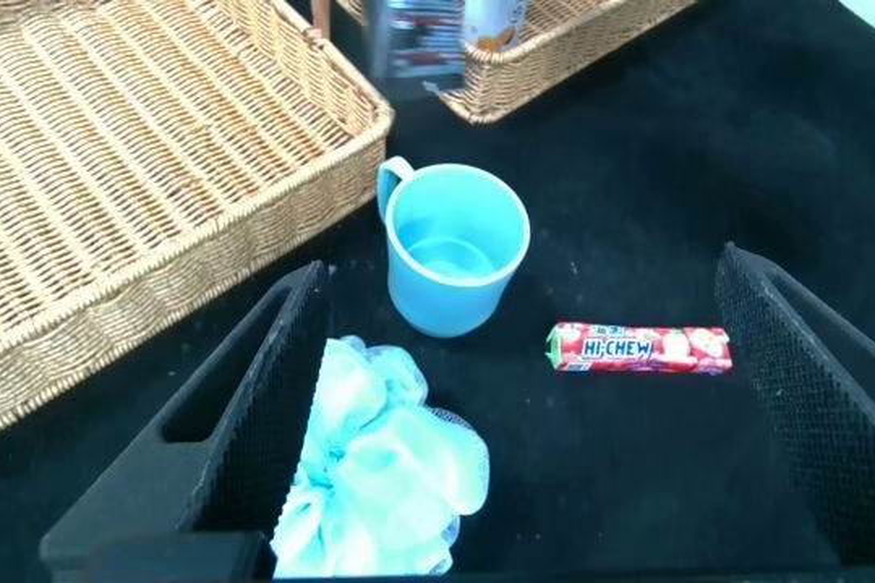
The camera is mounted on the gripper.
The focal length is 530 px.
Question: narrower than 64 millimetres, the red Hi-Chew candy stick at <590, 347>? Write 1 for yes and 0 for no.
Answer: 1

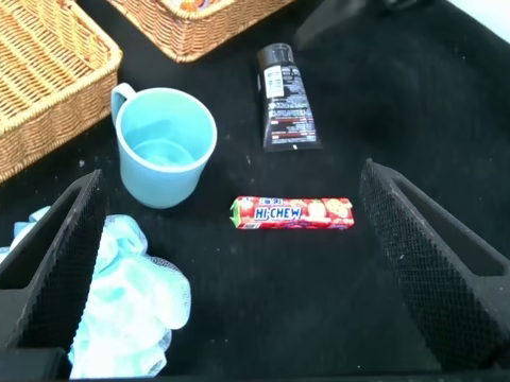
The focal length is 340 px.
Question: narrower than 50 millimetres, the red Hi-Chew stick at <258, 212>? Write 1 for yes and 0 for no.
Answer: 1

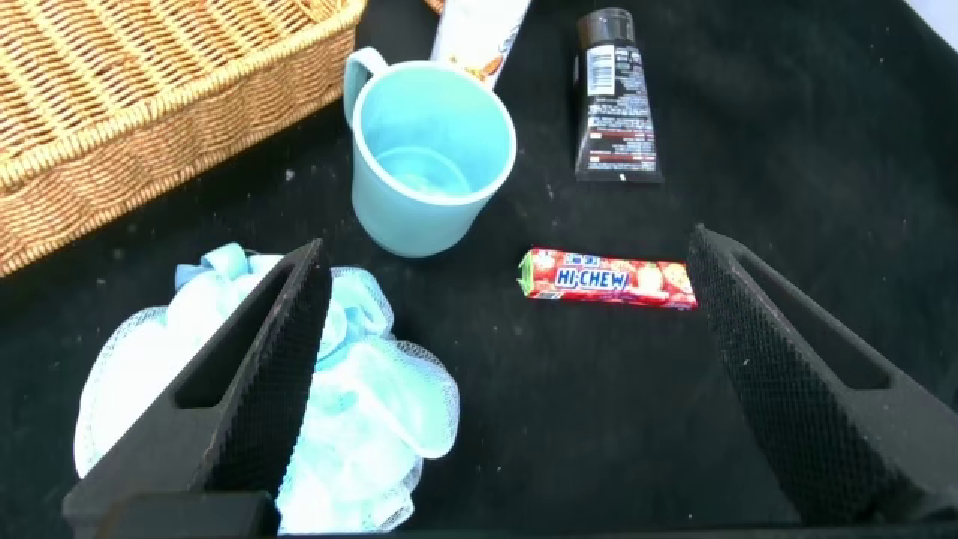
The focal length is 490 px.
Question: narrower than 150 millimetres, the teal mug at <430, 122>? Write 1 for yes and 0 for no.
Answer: 1

